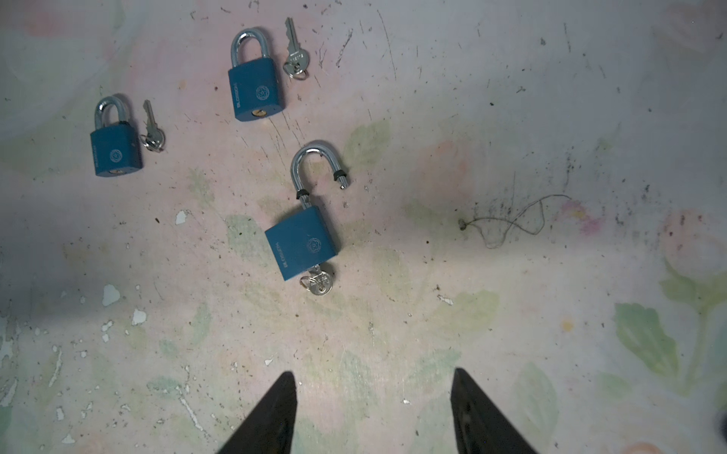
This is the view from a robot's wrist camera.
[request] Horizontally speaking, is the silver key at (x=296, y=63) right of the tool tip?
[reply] No.
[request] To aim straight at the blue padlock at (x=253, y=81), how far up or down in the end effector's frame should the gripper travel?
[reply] Up 10 cm.
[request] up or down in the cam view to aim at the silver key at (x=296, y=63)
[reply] Up.
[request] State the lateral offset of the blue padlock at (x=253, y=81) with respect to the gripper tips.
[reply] Left 8 cm.
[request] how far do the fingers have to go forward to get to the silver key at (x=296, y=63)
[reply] 18 cm.
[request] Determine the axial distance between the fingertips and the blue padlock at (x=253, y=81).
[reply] 16 cm.
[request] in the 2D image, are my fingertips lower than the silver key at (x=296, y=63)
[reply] Yes.
